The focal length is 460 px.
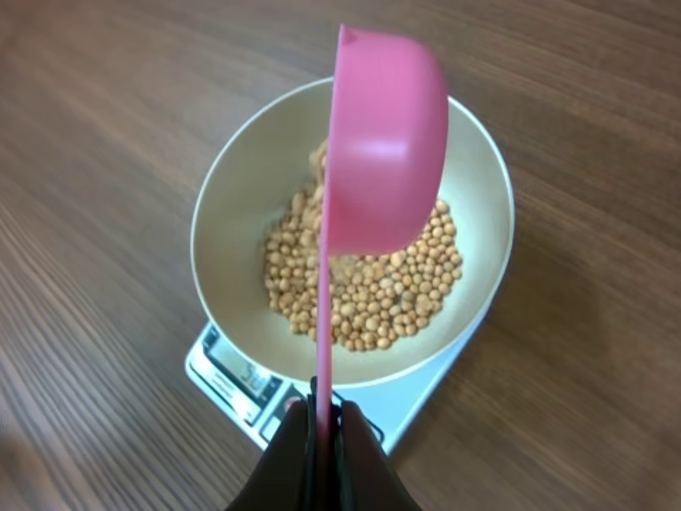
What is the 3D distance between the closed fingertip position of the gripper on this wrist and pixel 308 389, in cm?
20.6

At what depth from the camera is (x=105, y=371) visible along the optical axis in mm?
363

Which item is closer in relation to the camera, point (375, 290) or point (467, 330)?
point (467, 330)

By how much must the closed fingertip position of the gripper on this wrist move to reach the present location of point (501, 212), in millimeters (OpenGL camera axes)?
(80, 55, -126)

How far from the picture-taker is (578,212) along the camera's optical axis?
0.300m

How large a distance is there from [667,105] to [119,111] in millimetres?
453

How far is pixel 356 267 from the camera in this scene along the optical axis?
0.269 m

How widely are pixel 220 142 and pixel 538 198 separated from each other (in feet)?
0.846

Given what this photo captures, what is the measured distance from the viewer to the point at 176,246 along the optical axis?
1.239 feet

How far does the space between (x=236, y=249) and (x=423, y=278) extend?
0.372 feet

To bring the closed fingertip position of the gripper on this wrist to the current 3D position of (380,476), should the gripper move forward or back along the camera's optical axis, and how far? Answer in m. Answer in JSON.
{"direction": "back", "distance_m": 0.031}

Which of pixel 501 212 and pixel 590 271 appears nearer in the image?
pixel 501 212

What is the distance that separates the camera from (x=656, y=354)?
0.267m

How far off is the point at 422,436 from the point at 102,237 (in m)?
0.314

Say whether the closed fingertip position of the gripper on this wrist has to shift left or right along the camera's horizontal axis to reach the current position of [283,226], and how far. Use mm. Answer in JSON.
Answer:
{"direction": "left", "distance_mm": 33}

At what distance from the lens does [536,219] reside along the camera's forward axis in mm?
306

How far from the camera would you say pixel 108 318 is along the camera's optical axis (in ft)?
1.235

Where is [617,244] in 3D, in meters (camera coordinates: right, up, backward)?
(0.172, 0.007, -0.288)

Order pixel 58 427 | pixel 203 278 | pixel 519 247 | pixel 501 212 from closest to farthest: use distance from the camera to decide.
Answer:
pixel 501 212, pixel 203 278, pixel 519 247, pixel 58 427

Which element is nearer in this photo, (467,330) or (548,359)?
(467,330)

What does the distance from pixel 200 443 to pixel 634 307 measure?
29.7 centimetres

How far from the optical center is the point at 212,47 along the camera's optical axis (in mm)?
432

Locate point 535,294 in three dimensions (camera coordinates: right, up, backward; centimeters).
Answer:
(12.3, -2.5, -29.3)

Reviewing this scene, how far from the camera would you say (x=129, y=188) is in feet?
1.344

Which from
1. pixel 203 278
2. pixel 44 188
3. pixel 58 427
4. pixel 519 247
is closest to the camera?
pixel 203 278

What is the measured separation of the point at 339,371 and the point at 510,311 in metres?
0.123

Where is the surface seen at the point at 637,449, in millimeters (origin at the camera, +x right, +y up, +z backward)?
(164, -107, -256)
